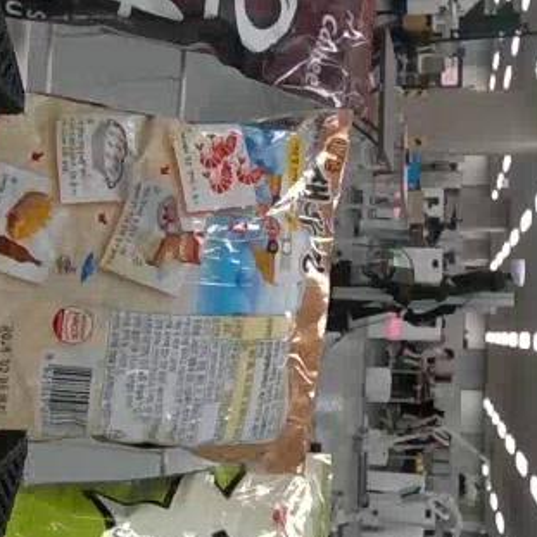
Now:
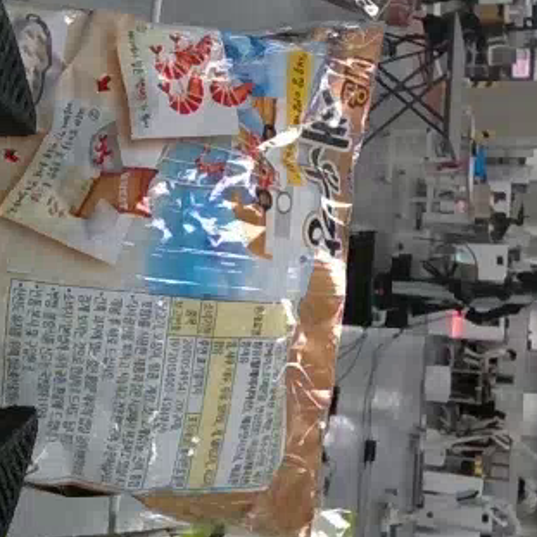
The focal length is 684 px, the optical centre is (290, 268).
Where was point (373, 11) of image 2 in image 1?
[339, 103]
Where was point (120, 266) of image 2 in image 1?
[181, 297]
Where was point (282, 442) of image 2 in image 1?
[285, 408]
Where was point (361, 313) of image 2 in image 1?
hidden
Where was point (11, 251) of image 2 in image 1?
[111, 289]
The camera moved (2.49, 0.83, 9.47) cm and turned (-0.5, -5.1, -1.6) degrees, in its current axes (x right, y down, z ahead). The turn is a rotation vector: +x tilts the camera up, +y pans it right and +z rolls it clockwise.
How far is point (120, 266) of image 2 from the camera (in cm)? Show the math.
Match in image 1: (181, 297)
Lens distortion: small
Without the rotation = (181, 297) rotated by (0.5, 5.1, 1.6) degrees = (242, 289)
Shift in x = 242 - 120 = 122 px
Pixels from centre = 242 - 290 = -48 px
Depth = (focal length · move right - pixels from centre · move ahead) / shift = (684 · 2.49 - (-48) · 9.47) / 122 = (1703.16 - (-454.56)) / 122 = 2157.72 / 122 = 17.7 cm
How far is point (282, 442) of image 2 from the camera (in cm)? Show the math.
Match in image 1: (285, 408)
Lens distortion: small
Without the rotation = (285, 408) rotated by (0.5, 5.1, 1.6) degrees = (342, 403)
Shift in x = 342 - 282 = 60 px
Pixels from centre = 342 - 290 = 52 px
Depth = (focal length · move right - pixels from centre · move ahead) / shift = (684 · 2.49 - 52 · 9.47) / 60 = (1703.16 - 492.44) / 60 = 1210.72 / 60 = 20.2 cm
